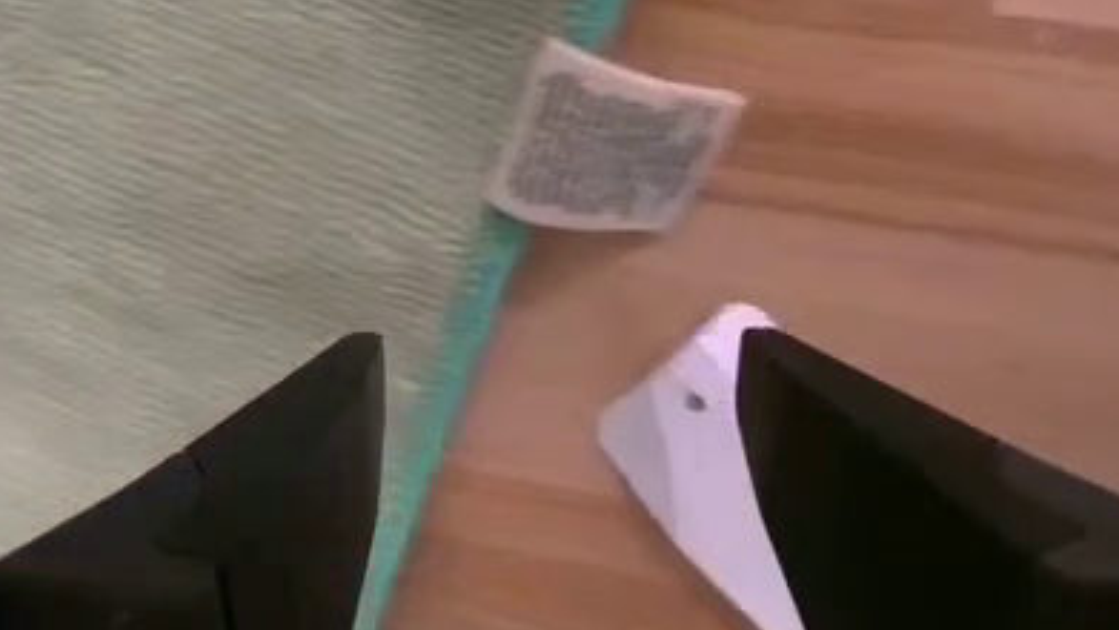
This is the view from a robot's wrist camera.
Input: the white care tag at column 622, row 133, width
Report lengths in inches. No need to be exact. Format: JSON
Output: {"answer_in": 1}
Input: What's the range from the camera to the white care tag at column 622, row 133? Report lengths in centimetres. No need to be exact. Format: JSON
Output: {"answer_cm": 14}
